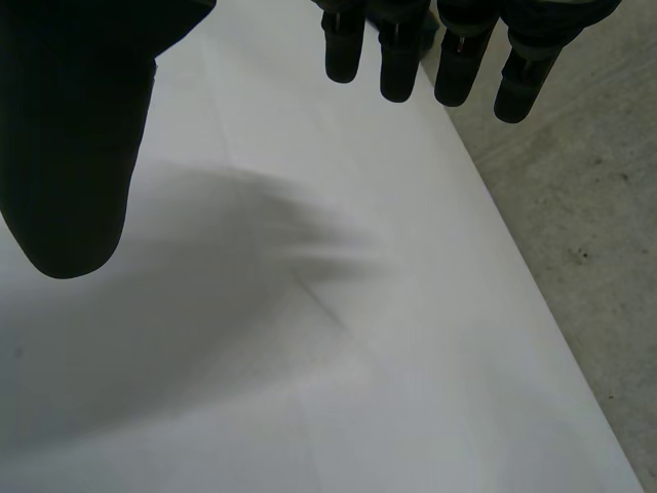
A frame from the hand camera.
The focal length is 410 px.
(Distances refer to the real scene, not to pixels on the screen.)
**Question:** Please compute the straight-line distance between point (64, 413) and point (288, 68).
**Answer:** 0.286 meters

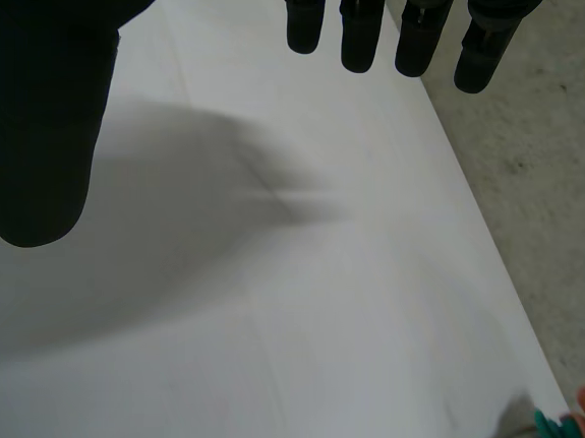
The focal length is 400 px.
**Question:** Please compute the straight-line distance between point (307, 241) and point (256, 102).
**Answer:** 0.094 meters

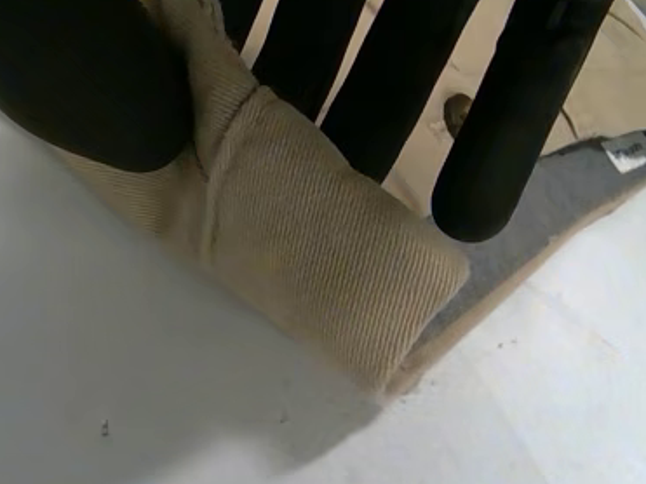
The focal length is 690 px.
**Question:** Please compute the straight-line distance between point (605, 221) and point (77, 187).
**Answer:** 0.224 meters

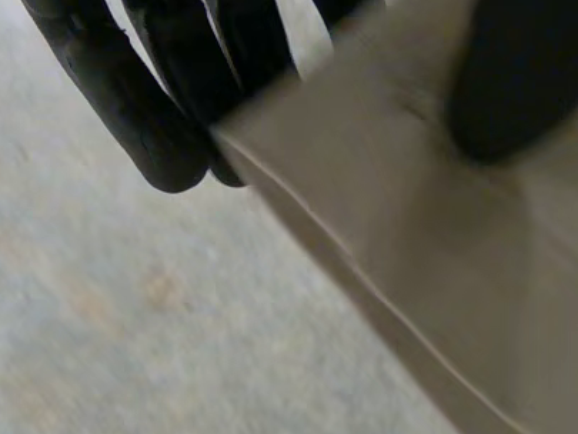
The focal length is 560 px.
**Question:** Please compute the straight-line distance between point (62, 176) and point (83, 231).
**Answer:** 0.055 meters

